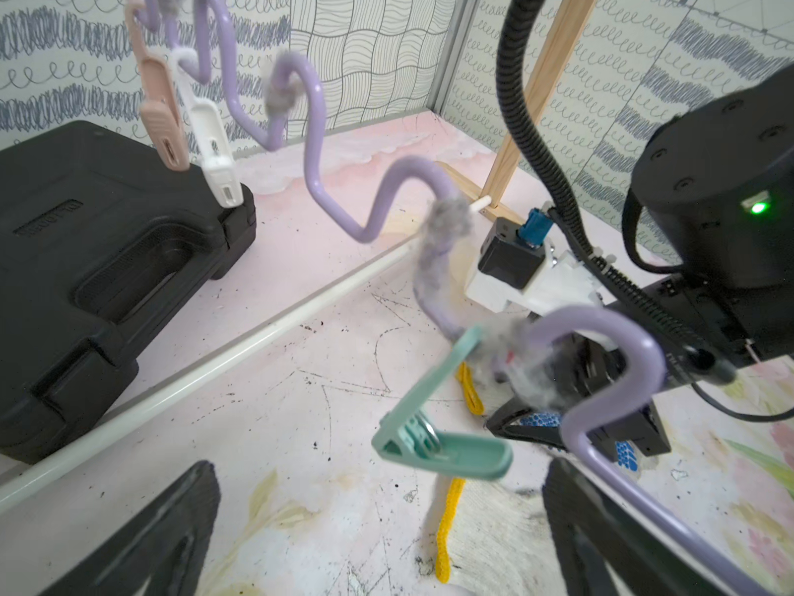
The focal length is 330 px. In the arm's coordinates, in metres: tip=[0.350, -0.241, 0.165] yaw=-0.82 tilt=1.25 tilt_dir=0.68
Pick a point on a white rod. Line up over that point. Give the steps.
White rod: at (166, 394)
Going straight down, the gripper lands at: (332, 563)
Error right in the picture ≈ -0.119 m
Error up in the picture ≈ 0.079 m
Picture right, in the arm's axes = (cos(yaw), sin(yaw)) = (cos(-0.82), sin(-0.82)) = (0.682, -0.731)
Picture up, in the arm's axes = (-sin(yaw), cos(yaw)) = (0.731, 0.682)
Move = error right · picture right + error up · picture up = -0.119 · (0.682, -0.731) + 0.079 · (0.731, 0.682) = (-0.023, 0.141) m
Goal = tip + move = (0.350, -0.241) + (-0.023, 0.141) = (0.327, -0.100) m
Distance to move = √((-0.023)² + 0.141²) = 0.143 m
Lined up already (within 0.02 m)? 0.143 ≥ 0.02, so no
